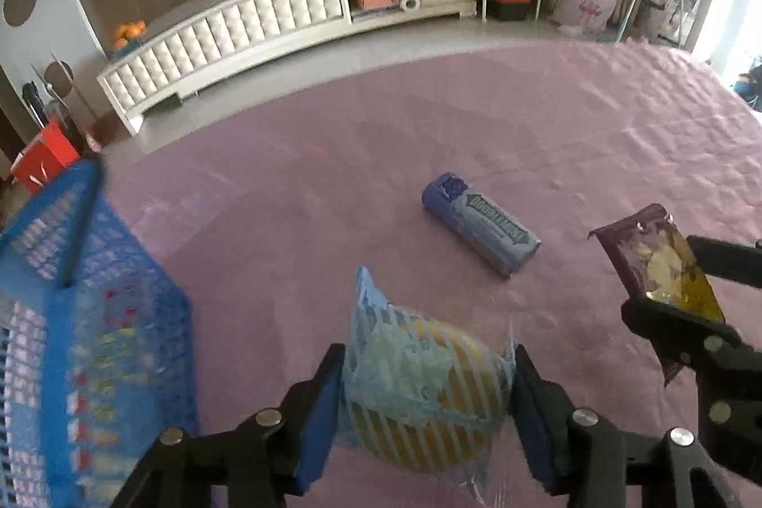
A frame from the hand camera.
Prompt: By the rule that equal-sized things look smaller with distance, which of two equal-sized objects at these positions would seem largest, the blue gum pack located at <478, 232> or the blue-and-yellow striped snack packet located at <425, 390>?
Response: The blue-and-yellow striped snack packet.

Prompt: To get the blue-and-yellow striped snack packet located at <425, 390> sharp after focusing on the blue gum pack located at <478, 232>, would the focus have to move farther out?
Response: No.

